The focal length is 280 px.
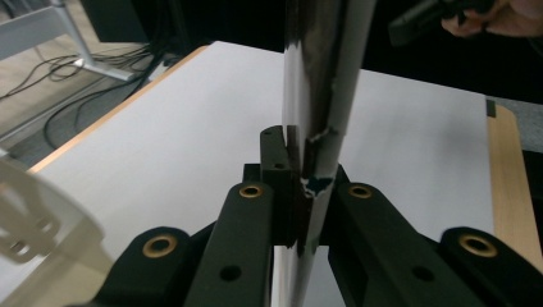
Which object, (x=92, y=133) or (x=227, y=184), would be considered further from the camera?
(x=92, y=133)

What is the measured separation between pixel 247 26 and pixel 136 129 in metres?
1.15

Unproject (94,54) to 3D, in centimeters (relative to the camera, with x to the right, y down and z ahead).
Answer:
(-128.2, -71.9, 199.1)

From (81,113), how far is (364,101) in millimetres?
1612

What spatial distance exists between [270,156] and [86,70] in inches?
86.34

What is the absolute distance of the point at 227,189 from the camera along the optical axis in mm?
322

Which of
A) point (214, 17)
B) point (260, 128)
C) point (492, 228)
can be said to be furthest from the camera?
point (214, 17)

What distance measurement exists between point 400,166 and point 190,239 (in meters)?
0.33

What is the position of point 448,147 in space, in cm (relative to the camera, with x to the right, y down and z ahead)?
(23.1, -0.8, 35.9)

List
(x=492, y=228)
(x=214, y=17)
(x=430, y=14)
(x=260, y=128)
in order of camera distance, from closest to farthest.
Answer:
(x=430, y=14) < (x=492, y=228) < (x=260, y=128) < (x=214, y=17)

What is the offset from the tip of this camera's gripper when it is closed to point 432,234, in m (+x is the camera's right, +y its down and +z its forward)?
(0.151, 0.079, 0.164)

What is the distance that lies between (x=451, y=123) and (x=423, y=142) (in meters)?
0.07

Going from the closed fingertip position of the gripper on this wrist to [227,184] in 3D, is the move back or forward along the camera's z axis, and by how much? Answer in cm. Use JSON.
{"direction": "forward", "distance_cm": 21.6}

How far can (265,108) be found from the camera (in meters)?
0.43

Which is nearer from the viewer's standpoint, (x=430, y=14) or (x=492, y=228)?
(x=430, y=14)

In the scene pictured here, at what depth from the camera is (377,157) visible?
349 mm

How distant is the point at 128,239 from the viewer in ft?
0.93

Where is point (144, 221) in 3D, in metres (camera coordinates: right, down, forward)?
(-0.136, 0.073, 0.296)

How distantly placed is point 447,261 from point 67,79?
2217mm

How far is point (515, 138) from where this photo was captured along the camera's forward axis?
39.4 cm

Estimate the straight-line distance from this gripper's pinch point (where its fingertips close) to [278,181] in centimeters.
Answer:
2.9

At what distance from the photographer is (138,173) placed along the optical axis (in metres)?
0.34

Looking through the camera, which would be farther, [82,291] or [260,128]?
[260,128]

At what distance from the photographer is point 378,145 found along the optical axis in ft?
1.20

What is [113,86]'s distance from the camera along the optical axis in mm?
1687

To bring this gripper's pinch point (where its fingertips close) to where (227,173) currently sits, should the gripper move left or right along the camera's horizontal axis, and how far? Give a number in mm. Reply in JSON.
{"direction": "left", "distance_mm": 64}

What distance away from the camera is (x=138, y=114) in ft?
1.39
